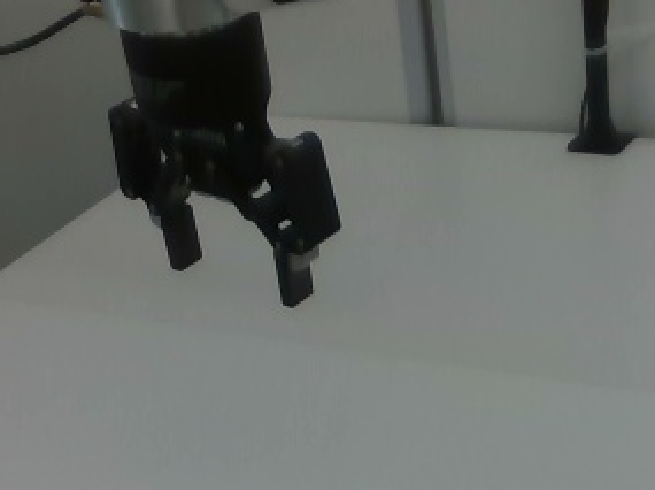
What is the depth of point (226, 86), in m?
0.734
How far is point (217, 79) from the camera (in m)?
0.730
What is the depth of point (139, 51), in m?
0.727
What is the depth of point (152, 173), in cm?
84.9
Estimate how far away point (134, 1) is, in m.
0.700
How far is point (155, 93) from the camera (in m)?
0.738
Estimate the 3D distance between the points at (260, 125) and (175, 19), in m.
0.080
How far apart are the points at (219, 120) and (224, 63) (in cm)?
3.1
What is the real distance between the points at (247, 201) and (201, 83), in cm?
7.1
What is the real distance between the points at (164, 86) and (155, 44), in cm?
2.2
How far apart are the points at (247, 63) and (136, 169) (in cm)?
12.4
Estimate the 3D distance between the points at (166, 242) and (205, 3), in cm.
18.3
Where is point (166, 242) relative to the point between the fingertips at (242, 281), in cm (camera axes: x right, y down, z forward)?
-4.7, -2.4, 0.7
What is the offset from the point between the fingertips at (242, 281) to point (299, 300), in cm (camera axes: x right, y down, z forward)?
3.7, 1.4, -3.6
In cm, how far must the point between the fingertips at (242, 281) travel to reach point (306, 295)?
5.4
